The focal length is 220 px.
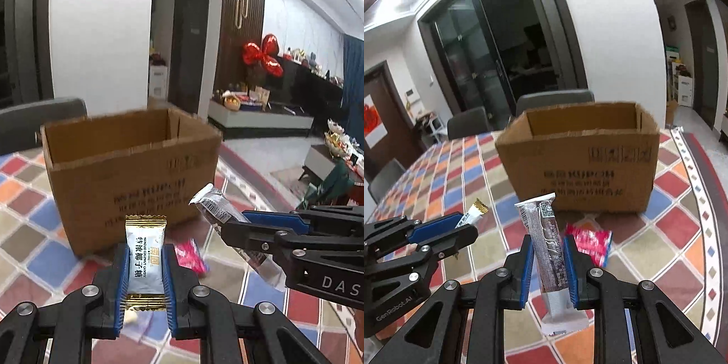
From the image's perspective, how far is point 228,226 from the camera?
144mm

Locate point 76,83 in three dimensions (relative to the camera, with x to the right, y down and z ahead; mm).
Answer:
(-580, -584, 1054)

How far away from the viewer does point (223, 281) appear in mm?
278

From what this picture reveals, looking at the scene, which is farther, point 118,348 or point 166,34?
point 166,34

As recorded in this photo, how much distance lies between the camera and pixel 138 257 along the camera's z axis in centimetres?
11.1

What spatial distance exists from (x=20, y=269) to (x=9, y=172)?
28.6 cm

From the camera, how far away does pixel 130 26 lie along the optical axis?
3.261ft

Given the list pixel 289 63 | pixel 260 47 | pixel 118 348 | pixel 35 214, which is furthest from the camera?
pixel 289 63

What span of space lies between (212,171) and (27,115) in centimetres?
56.5

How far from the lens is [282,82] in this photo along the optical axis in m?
2.598

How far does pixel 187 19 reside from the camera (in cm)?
246.0

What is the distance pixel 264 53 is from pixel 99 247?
2779 millimetres

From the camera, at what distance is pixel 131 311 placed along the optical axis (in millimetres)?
220

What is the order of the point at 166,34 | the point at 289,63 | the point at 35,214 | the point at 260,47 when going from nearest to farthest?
1. the point at 35,214
2. the point at 260,47
3. the point at 289,63
4. the point at 166,34

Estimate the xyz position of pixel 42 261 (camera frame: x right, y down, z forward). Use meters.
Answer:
(-0.198, 0.114, 0.248)

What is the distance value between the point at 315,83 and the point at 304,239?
3.903 meters

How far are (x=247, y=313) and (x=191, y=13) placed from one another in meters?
3.298

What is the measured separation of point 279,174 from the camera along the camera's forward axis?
1993 millimetres

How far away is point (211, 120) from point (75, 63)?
1766mm

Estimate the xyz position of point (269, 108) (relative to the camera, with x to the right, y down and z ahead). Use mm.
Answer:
(1167, -961, 2563)

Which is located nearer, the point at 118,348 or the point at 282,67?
the point at 118,348

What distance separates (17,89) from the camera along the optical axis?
41.18 inches

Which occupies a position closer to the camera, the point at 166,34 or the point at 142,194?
the point at 142,194
